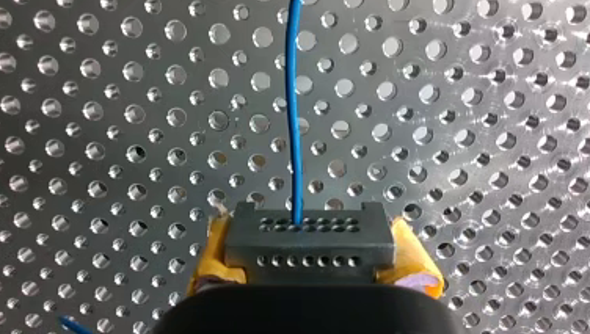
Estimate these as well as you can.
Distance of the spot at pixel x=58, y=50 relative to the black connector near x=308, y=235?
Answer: I'd say 6.7 inches.
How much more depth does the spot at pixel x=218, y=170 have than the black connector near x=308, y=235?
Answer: Roughly 4.7 inches.
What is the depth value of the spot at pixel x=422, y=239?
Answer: The spot at pixel x=422, y=239 sits about 9.7 inches away.
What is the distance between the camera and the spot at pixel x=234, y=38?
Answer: Approximately 8.6 inches.
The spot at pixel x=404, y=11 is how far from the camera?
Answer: Close to 8.4 inches.
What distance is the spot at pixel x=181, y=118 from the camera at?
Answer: Depth: 9.1 inches.
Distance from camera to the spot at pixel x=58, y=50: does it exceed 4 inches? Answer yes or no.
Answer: Yes
